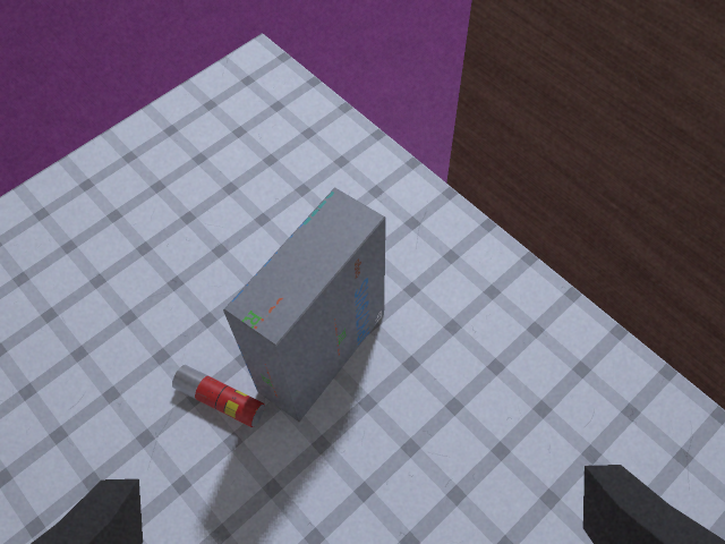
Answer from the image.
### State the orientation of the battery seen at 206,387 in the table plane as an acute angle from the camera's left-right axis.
27 deg

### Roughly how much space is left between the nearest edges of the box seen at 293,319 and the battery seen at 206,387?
5 mm

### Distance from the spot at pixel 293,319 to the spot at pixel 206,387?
135 mm

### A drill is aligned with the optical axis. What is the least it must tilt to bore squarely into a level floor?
30 deg

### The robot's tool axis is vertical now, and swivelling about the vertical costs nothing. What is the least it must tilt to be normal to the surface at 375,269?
90 deg

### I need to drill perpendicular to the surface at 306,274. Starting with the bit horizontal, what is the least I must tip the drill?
90 deg

